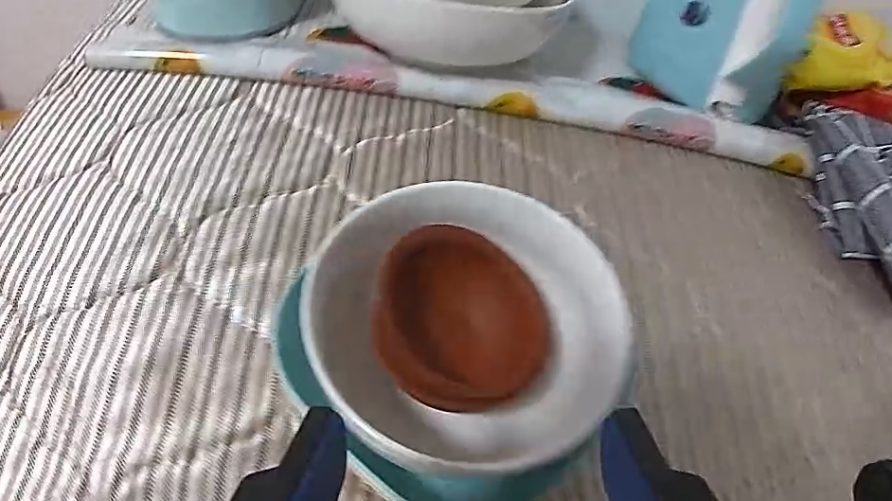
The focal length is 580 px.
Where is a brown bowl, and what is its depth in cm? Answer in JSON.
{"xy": [460, 331], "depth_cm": 22.6}
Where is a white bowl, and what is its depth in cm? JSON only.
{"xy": [583, 335], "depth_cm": 23.1}
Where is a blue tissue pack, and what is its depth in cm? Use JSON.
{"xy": [730, 13], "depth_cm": 39.7}
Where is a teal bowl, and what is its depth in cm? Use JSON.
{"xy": [465, 492], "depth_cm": 20.6}
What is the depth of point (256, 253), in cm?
29.5
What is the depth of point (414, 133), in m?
0.380
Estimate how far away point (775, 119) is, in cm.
49.5
